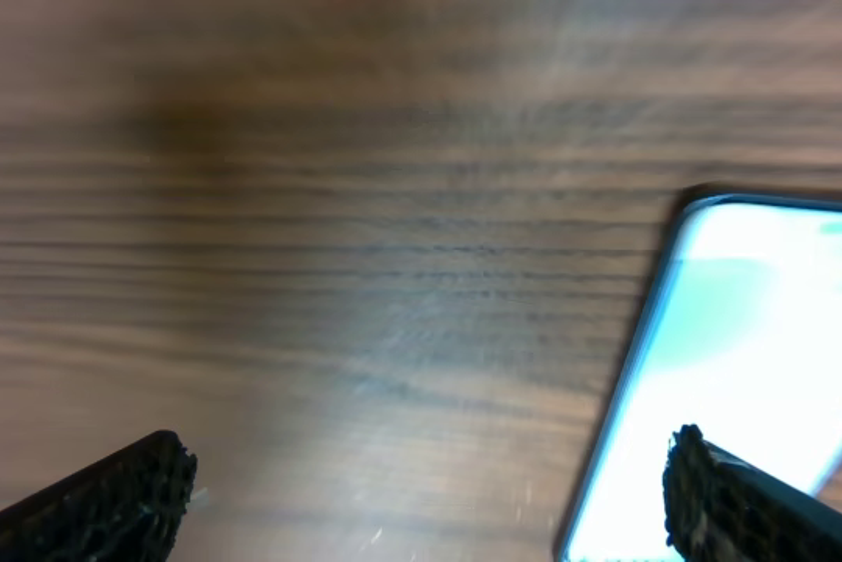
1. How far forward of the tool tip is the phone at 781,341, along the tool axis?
44 mm
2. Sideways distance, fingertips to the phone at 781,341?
right 94 mm
